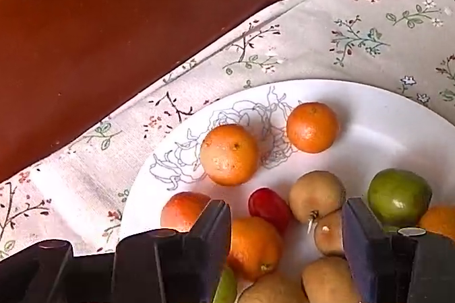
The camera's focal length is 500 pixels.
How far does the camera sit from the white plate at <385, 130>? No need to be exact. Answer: Roughly 12 in
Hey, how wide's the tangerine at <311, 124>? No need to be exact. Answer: Roughly 1 in
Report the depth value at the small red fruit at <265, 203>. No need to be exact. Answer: Roughly 10 in
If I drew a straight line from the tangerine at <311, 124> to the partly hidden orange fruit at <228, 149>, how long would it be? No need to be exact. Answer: Roughly 2 in
